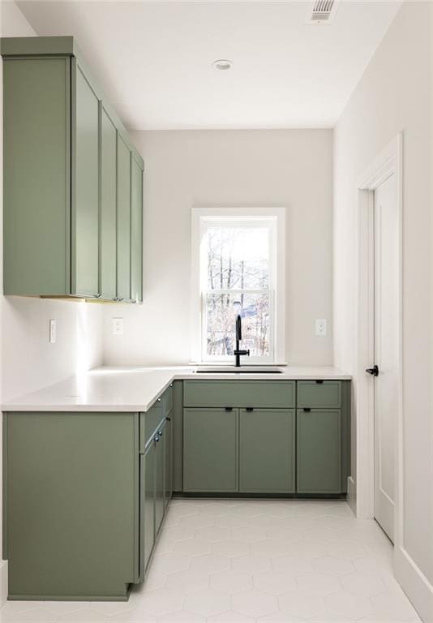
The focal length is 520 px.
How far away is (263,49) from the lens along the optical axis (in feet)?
9.37

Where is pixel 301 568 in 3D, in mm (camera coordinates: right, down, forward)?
(434, 1313, 2662)

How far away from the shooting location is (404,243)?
2.44 m

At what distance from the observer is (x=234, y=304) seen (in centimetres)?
424

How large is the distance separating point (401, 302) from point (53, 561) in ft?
6.56

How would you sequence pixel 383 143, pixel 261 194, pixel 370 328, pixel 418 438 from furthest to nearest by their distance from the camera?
pixel 261 194, pixel 370 328, pixel 383 143, pixel 418 438

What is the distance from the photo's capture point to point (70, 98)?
2.35 m

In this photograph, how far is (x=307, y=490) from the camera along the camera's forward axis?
3.60m

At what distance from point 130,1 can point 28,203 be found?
107 cm

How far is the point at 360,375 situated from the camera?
3324 millimetres

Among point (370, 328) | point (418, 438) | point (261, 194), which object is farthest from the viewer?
point (261, 194)

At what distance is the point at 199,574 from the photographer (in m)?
2.60

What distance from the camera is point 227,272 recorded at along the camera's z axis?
4.24 metres

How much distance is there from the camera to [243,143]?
415 cm

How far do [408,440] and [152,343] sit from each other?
2.29 m

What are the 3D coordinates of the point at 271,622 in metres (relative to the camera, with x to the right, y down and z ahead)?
(0.23, 1.31, 2.19)

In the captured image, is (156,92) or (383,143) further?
(156,92)

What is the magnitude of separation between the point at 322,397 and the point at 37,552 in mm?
2052

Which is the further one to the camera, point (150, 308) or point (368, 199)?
point (150, 308)

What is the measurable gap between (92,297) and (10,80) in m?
1.07

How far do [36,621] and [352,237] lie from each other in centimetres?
279

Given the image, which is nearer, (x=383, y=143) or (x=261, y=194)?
(x=383, y=143)

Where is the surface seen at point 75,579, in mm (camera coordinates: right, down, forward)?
(-639, 1210, 2350)
